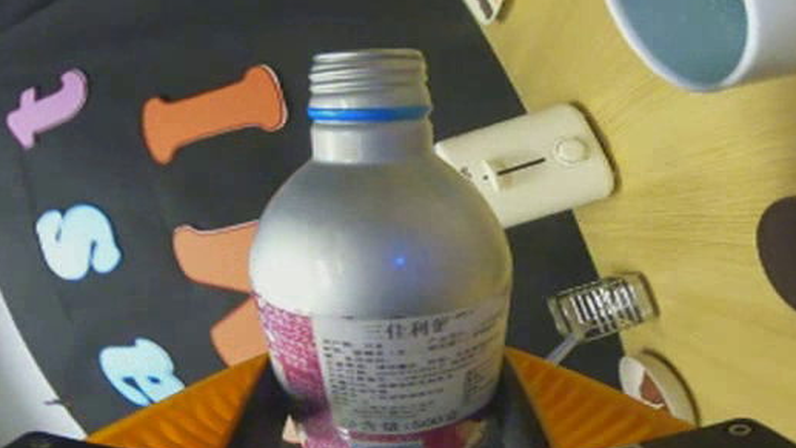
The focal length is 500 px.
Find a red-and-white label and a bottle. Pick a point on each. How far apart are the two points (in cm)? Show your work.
Red-and-white label: at (388, 377), depth ≈ 9.9 cm
Bottle: at (381, 262), depth ≈ 9.4 cm
Difference in the image plane ≈ 3.0 cm
Depth difference = 9.9 - 9.4 = 0.5 cm
Distance = √(difference in the image plane² + depth difference²) = √(3.0² + 0.5²) = 3.0 cm
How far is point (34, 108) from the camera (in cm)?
82.1
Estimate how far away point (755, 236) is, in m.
0.217
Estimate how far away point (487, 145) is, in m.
0.430
